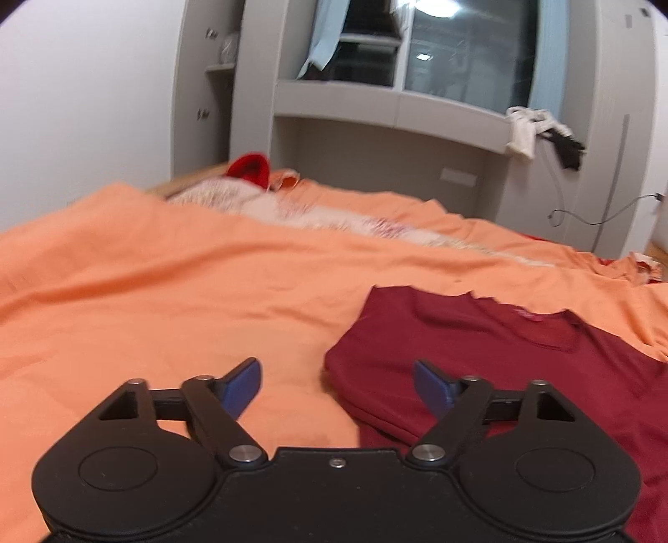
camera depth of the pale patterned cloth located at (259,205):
775 mm.
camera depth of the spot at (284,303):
365 mm.
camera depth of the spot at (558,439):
57 mm.
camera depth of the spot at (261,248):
450 mm.
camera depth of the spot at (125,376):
210 mm.
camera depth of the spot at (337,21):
1460 mm.
